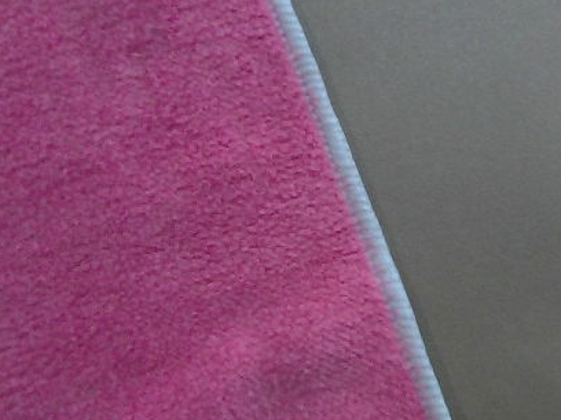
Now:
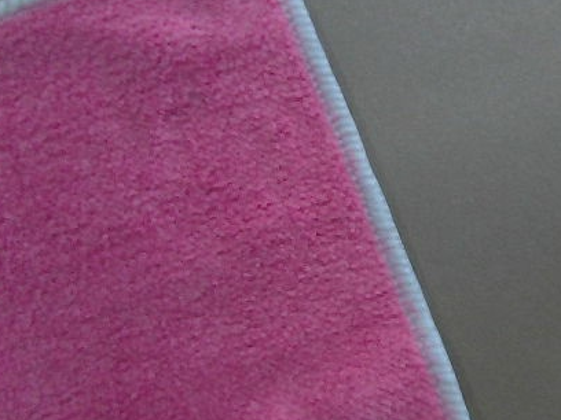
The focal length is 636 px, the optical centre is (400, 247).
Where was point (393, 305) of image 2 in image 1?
[353, 241]
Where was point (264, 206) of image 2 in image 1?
[225, 143]
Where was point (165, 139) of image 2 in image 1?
[127, 74]
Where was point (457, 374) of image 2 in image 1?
[414, 309]
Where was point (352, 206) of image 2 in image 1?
[313, 144]
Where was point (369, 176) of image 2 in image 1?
[330, 114]
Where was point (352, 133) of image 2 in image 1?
[314, 72]
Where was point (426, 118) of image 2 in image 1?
[387, 58]
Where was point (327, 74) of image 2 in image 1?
[290, 14]
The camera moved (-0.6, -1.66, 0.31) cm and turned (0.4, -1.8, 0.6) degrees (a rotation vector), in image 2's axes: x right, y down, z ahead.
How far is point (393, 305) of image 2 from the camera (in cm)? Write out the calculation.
Same point in image 1: (353, 241)
Lens distortion: small
Without the rotation = (353, 241) rotated by (-0.4, 1.8, -0.6) degrees = (373, 246)
Parallax in y = 246 - 305 = -59 px
Pixels from centre = 246 - 247 = -1 px
Depth = (focal length * move down - pixels from centre * move ahead) / parallax = (636 * (-1.66) - (-1) * 0.31) / (-59) = (-1055.76 - (-0.31)) / (-59) = -1055.45 / (-59) = 17.9 cm
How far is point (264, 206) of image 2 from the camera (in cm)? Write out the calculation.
Same point in image 1: (225, 143)
Lens distortion: small
Without the rotation = (225, 143) rotated by (-0.4, 1.8, -0.6) degrees = (245, 150)
Parallax in y = 150 - 206 = -56 px
Pixels from centre = 150 - 247 = -97 px
Depth = (focal length * move down - pixels from centre * move ahead) / parallax = (636 * (-1.66) - (-97) * 0.31) / (-56) = (-1055.76 - (-30.07)) / (-56) = -1025.69 / (-56) = 18.3 cm
